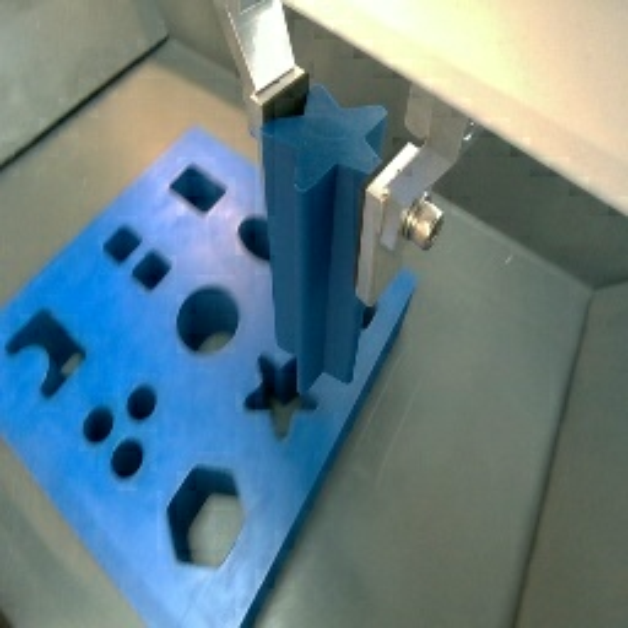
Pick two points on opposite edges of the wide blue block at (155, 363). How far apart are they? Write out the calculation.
Real size ≈ 23.0 cm
Opposite edges: (35, 280), (319, 477)
Apparent size = √((319 - 35)² + (477 - 280)²) = 346 px
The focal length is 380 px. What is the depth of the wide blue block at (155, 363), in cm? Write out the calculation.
Distance from the camera = focal length · real size / apparent size = 380 · 23.0 / 346 = 25.3 cm
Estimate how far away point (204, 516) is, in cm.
25.9
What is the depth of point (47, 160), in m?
0.40
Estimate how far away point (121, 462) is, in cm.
23.3
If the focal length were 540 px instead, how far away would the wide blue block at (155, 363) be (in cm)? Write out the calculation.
Distance from the camera = focal length · real size / apparent size = 540 · 23.0 / 346 = 35.9 cm
